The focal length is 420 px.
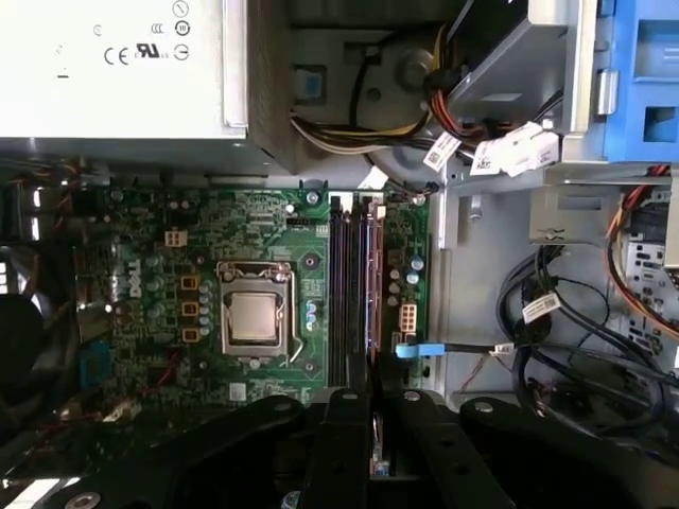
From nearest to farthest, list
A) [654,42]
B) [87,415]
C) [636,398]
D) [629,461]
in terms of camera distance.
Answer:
[629,461]
[654,42]
[636,398]
[87,415]

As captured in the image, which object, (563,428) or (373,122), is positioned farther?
(373,122)

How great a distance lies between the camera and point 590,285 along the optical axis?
0.298 m

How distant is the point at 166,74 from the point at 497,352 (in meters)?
0.247

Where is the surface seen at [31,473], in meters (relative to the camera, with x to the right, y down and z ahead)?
(-0.177, 0.123, 0.237)

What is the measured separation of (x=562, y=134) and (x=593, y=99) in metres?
0.014

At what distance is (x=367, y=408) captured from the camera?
11.4cm

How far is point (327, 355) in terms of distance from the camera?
0.296m

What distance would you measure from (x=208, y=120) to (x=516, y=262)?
0.246 m

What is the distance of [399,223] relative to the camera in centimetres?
28.6

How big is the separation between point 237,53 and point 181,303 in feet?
0.646

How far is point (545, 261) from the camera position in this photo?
27.9 centimetres

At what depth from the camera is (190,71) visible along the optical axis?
0.451 ft

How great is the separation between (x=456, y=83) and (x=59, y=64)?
17.7 centimetres

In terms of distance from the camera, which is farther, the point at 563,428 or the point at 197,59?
the point at 197,59

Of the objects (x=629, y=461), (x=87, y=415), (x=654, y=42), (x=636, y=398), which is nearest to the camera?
(x=629, y=461)

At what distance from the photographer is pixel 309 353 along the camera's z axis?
296 millimetres

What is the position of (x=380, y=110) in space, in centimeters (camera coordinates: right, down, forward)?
(2.7, -10.1, 28.6)

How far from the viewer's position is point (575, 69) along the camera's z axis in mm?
131

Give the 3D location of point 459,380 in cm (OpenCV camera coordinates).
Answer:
(9.0, 9.1, 31.6)

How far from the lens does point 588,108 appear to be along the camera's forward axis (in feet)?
0.439

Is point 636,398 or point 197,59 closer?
point 197,59
